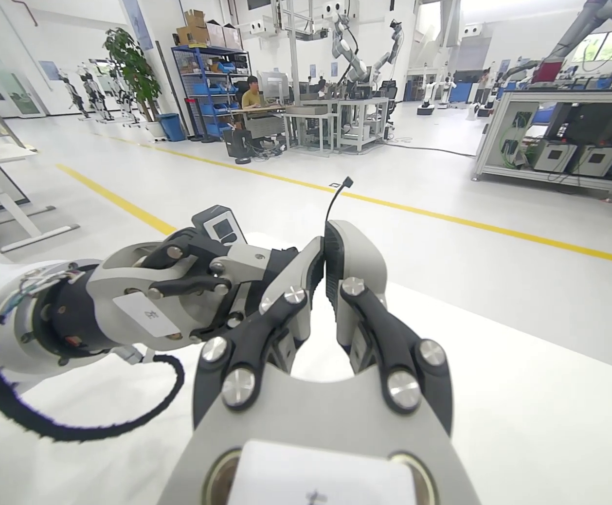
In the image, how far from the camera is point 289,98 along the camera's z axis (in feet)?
12.37

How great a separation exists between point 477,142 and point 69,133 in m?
8.69

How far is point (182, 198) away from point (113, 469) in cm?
264.4

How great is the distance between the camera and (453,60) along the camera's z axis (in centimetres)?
454.6

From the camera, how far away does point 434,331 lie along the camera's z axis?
36.8cm

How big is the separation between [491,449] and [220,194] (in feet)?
8.96

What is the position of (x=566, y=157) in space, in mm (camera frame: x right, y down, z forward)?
(2652, -966, 1909)

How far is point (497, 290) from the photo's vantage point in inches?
47.91

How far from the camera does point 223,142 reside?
4.49 metres

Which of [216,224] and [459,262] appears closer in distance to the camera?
[216,224]

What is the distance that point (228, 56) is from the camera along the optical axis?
411.6 centimetres

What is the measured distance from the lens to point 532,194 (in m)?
2.04

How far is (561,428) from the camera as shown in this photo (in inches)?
10.08

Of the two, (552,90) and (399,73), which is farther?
(399,73)

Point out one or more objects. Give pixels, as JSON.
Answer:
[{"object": "thin black zip tie", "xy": [333, 201]}, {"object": "black cable", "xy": [88, 433]}]

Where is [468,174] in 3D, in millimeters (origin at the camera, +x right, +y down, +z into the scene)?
(2107, -1005, 2546)

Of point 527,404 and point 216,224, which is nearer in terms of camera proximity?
point 216,224

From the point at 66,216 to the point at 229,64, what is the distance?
3.95m
